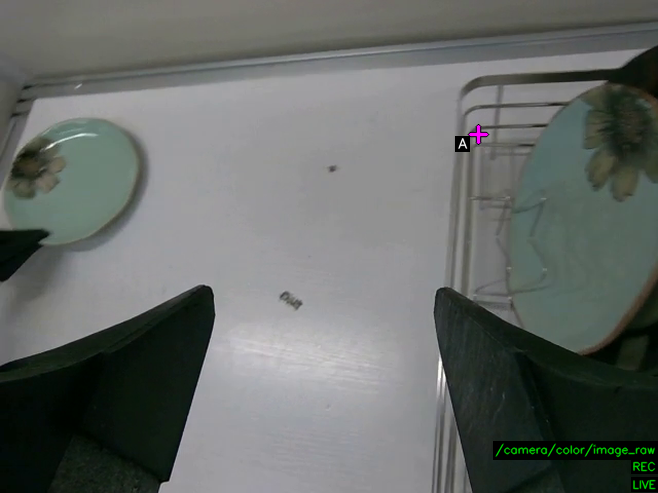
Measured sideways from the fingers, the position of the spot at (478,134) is 16.4 cm right.
